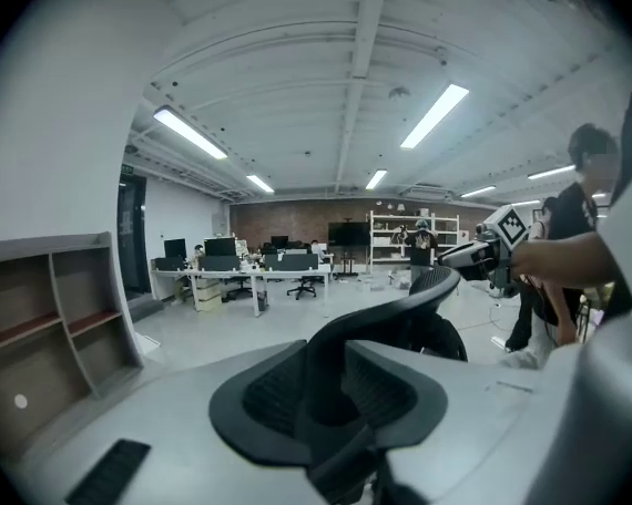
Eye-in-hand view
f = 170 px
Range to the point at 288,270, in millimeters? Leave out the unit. 2495
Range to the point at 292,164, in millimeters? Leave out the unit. 3612
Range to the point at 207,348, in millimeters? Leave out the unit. 1712
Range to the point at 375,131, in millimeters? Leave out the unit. 2301
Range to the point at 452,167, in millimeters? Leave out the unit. 3080
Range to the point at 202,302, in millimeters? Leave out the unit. 2824
